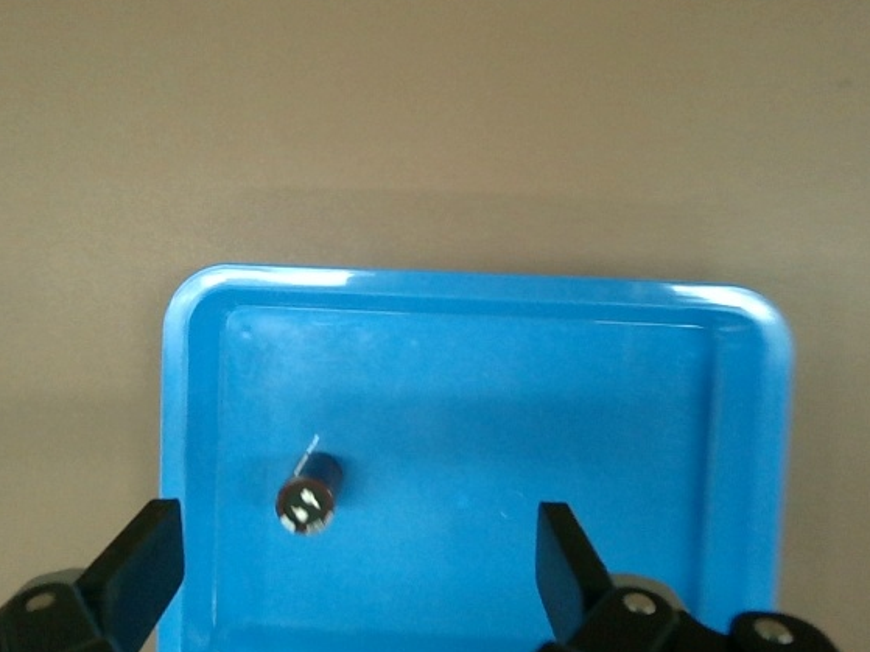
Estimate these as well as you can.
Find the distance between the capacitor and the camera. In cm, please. Approx. 30.5 cm
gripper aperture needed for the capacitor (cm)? Approx. 2.8 cm
